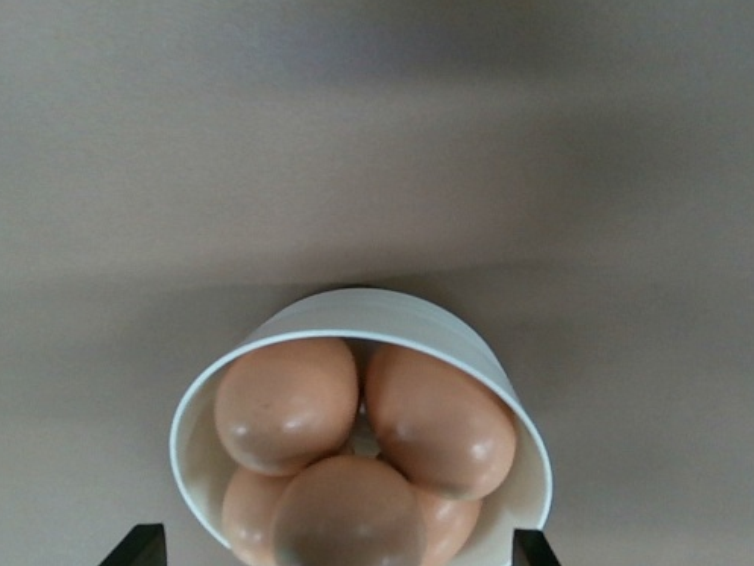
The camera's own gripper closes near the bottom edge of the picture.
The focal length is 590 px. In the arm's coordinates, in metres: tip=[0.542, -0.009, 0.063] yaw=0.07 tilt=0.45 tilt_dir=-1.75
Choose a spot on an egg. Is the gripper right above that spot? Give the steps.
Egg: at (348, 533)
Where the gripper would land: (344, 540)
Error right in the image ~ 0.003 m
Error up in the image ~ 0.010 m
Image right, in the arm's axes = (cos(yaw), sin(yaw)) = (cos(0.07), sin(0.07)) = (0.998, 0.070)
Image up, in the arm's axes = (-sin(yaw), cos(yaw)) = (-0.070, 0.998)
Move = error right * image right + error up * image up = 0.003 * (0.998, 0.070) + 0.010 * (-0.070, 0.998) = (0.002, 0.010) m
New position = tip + move = (0.542, -0.009) + (0.002, 0.010) = (0.544, 0.001) m
Distance to move = sqrt(0.002**2 + 0.010**2) = 0.010 m
Lined up (within 0.02 m)? 0.010 < 0.02, so yes
